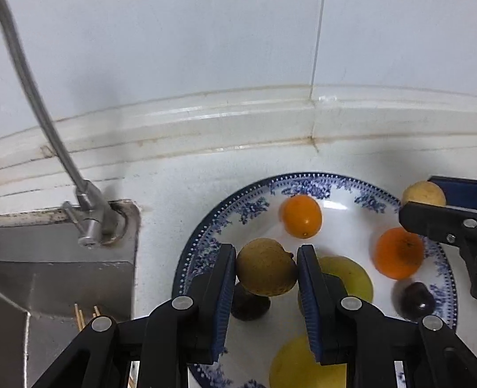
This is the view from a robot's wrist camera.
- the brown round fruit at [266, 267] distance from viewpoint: 11.5 cm
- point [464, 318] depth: 15.0 cm
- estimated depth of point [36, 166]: 26.9 cm
